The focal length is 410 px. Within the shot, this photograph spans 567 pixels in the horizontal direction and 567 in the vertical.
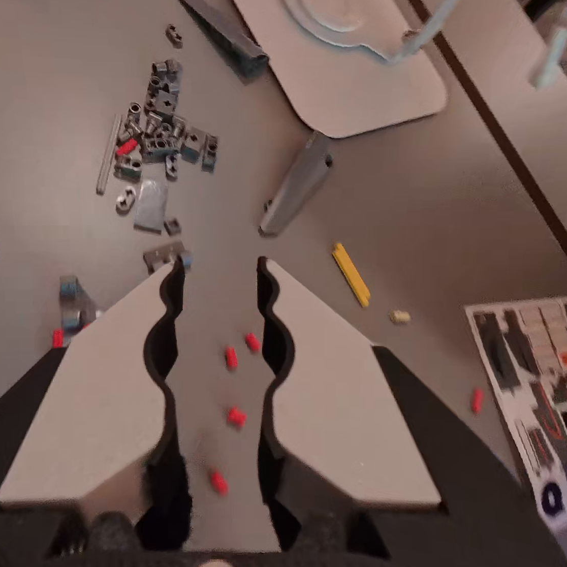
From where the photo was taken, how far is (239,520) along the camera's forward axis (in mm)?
197

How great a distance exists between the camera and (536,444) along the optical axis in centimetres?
30.1

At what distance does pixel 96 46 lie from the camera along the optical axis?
0.250 metres

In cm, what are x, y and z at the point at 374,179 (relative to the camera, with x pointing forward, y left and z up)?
(32.5, -6.4, 7.6)

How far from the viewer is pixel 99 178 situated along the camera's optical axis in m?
0.217

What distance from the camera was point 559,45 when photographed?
21.8 cm

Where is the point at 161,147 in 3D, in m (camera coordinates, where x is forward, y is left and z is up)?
(0.244, 0.076, 0.082)

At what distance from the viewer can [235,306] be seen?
23.5cm

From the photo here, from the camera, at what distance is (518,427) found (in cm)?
30.0

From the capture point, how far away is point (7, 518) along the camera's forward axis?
52mm

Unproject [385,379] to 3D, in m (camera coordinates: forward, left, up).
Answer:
(0.088, -0.020, -0.020)

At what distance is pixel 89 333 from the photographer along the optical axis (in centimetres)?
9.0
